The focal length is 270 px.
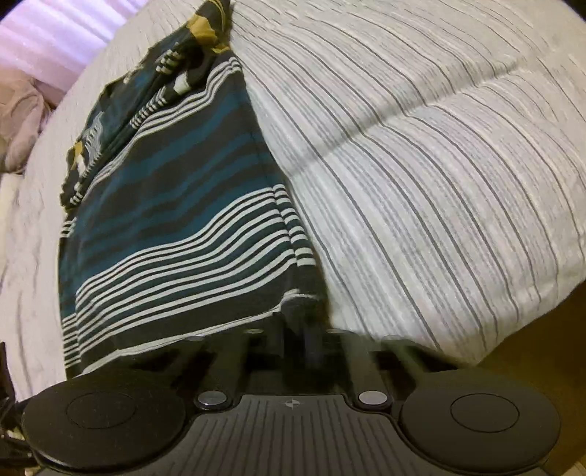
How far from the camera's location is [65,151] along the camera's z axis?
20.07 inches

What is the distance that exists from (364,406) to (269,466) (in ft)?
0.09

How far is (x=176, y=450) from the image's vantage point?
0.04 metres

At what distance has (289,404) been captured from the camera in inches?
2.23

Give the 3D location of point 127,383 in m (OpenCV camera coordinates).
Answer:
(-0.042, 0.034, 0.058)

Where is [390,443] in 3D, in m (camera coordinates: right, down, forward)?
(0.020, 0.037, 0.042)

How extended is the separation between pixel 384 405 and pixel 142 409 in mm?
56

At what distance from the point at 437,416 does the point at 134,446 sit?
0.209 feet

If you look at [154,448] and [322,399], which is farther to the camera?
[322,399]

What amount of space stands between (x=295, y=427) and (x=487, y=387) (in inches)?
2.02

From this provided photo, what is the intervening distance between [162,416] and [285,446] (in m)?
0.03

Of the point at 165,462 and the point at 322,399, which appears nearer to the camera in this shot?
the point at 165,462

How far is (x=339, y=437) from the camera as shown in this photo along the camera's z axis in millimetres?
45

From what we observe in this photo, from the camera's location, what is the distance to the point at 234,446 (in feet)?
0.14

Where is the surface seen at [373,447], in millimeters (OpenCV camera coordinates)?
(16, 37, 42)

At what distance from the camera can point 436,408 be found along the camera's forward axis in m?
0.05

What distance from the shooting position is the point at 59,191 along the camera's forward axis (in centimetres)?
45.8

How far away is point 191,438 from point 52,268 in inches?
21.83

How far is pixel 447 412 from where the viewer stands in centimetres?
4.7

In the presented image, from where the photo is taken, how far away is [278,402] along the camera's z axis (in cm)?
5.7
